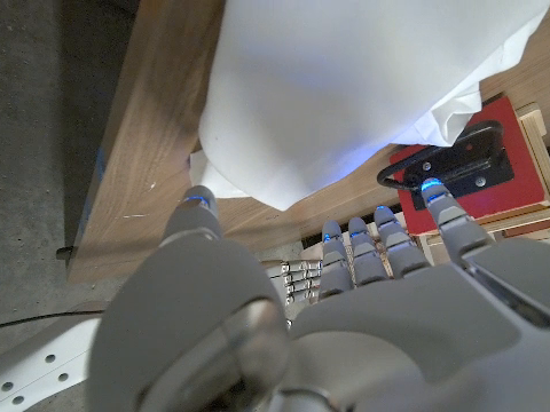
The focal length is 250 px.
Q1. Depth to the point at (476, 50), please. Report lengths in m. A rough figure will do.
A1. 0.08

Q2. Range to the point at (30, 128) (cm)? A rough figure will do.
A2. 66

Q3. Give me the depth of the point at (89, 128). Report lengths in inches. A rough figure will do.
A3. 29

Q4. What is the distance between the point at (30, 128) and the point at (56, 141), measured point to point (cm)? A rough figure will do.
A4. 5

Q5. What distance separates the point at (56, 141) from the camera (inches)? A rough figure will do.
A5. 27

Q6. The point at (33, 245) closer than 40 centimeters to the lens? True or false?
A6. false

